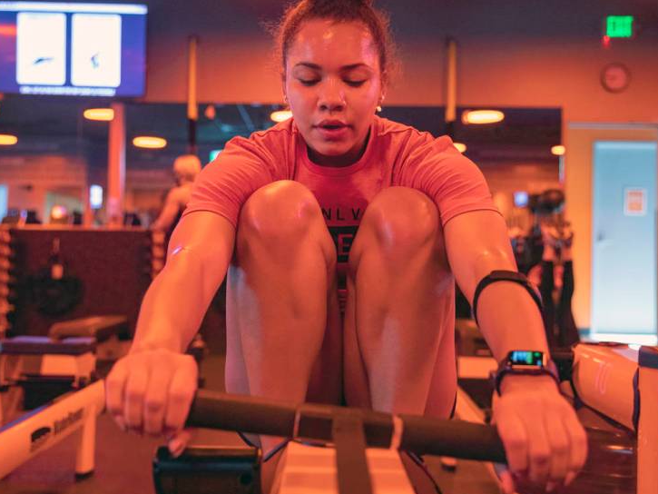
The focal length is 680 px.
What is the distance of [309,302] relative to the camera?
1.13m

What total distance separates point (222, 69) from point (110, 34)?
3.20 feet

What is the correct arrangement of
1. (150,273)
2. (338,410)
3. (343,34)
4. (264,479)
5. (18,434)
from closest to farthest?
(338,410), (264,479), (343,34), (18,434), (150,273)

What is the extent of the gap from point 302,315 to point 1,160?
963cm

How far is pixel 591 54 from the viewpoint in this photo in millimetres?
5971

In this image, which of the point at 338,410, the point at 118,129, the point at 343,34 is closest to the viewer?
the point at 338,410

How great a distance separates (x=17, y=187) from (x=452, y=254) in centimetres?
948

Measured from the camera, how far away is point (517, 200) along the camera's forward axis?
5425 millimetres

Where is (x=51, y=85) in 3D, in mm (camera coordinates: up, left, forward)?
(1325, 2284, 5534)

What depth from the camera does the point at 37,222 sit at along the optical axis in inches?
208

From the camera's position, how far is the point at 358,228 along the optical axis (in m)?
1.38

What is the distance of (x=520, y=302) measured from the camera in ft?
3.06

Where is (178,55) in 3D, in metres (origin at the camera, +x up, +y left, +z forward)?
(1.69, 1.33, 5.96)

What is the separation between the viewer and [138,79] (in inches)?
221

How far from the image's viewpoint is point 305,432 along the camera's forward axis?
0.74m

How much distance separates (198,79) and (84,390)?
4.06 m

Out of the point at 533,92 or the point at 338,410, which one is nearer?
the point at 338,410

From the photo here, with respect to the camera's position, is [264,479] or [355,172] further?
[355,172]

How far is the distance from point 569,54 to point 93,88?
409 centimetres

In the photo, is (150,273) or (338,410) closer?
(338,410)

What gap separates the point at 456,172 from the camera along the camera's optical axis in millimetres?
1216

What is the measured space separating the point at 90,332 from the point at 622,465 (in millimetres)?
2645

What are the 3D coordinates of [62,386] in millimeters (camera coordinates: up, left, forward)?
(-572, 1095, 2780)
